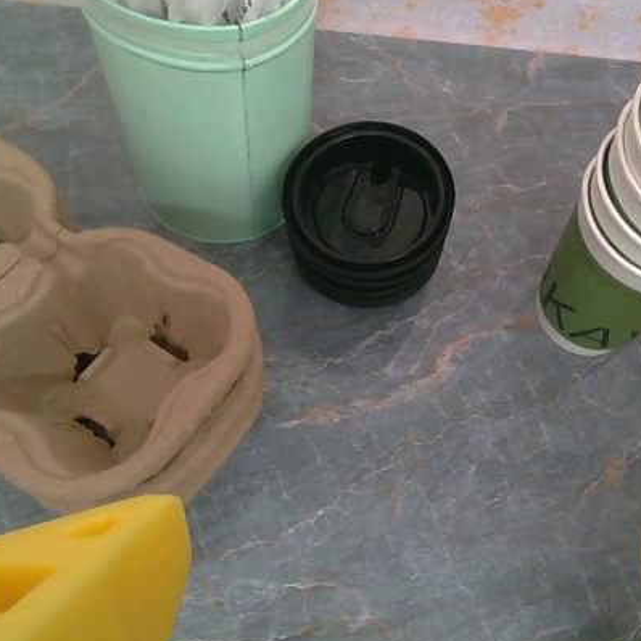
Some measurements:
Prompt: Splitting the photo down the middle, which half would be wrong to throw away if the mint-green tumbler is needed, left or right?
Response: left

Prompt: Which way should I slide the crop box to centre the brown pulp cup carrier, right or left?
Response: left

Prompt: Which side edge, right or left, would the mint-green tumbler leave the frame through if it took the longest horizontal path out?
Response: right

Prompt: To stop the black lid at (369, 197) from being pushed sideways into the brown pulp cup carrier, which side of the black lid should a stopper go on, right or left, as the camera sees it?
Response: left

